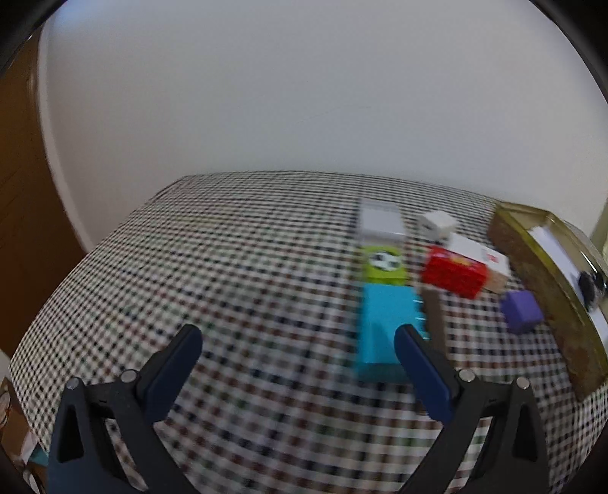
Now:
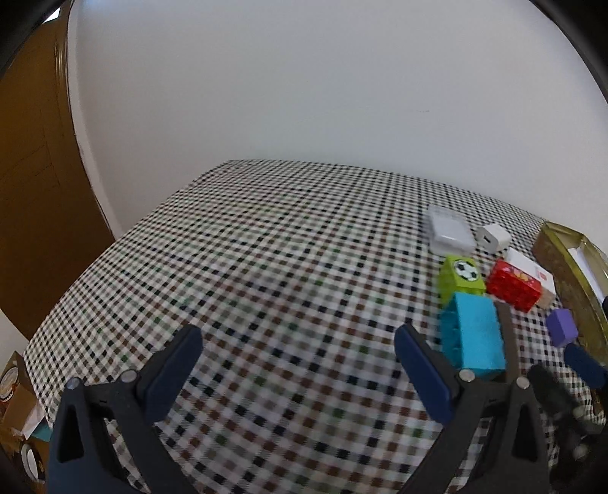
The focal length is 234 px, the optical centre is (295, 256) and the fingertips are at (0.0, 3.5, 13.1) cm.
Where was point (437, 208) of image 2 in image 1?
[372, 202]
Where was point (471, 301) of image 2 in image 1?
[386, 292]
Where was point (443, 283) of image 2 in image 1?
[364, 276]
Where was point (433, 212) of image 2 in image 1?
[365, 206]
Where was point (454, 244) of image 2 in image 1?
[383, 235]
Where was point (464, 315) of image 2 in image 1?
[374, 308]
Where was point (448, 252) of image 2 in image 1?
[377, 244]
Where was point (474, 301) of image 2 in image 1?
[391, 291]
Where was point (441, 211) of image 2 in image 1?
[374, 204]
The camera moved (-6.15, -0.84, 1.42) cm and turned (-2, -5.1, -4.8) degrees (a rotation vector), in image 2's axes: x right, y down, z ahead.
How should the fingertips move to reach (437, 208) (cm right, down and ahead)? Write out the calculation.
In image 1: (372, 202)
Lens distortion: too large to triangulate
Depth by eye ≈ 27.6 cm
Right of the camera ≈ 19.7 cm
Down from the camera ≈ -6.6 cm
From the fingertips = (right, down, depth) − fingertips = (19.7, -6.6, 27.6) − (0.0, 3.5, 13.1) = (19.7, -10.1, 14.5) cm
Would the fingertips close on that exact spot? no
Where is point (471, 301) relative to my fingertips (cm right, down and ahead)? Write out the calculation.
In image 1: (386, 292)
Lens distortion: too large to triangulate
Depth by eye ≈ 14.6 cm
Right of the camera ≈ 14.1 cm
Down from the camera ≈ 3.6 cm
From the fingertips = (right, down, depth) − fingertips = (14.1, 3.6, 14.6) − (0.0, 3.5, 13.1) = (14.1, 0.1, 1.5) cm
Would the fingertips close on that exact spot? no
